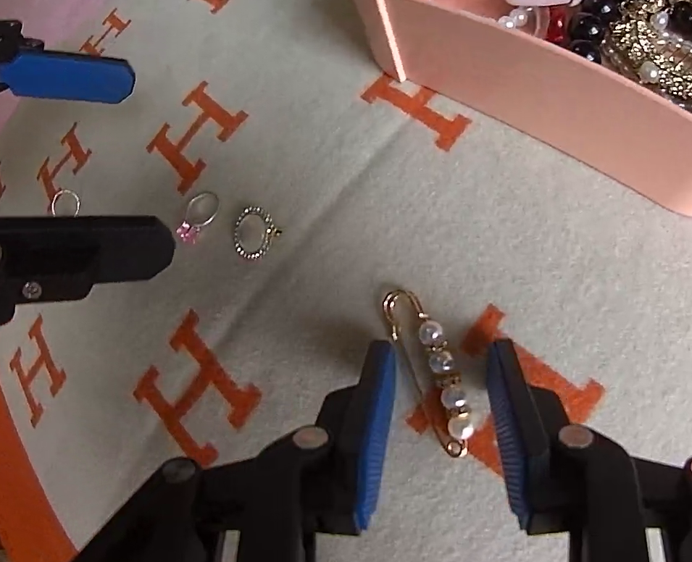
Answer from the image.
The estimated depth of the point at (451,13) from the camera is 10.9 cm.
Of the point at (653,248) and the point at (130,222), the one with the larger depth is the point at (653,248).
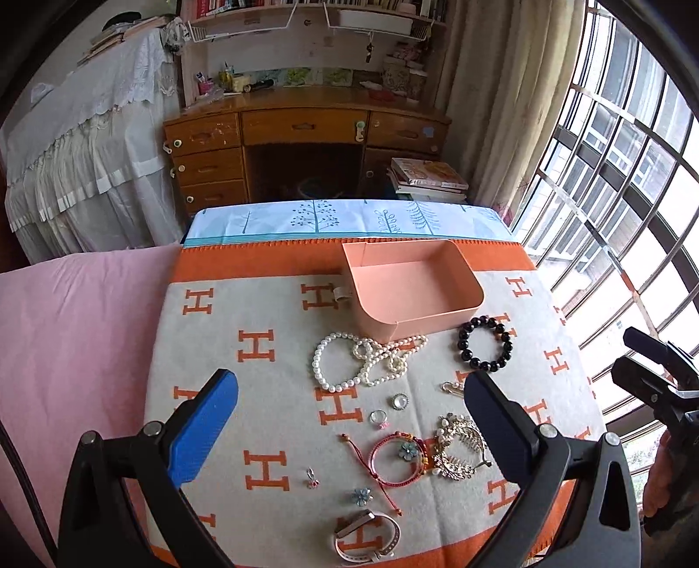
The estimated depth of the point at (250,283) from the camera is 36.5 cm.
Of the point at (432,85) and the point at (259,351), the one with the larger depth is the point at (432,85).
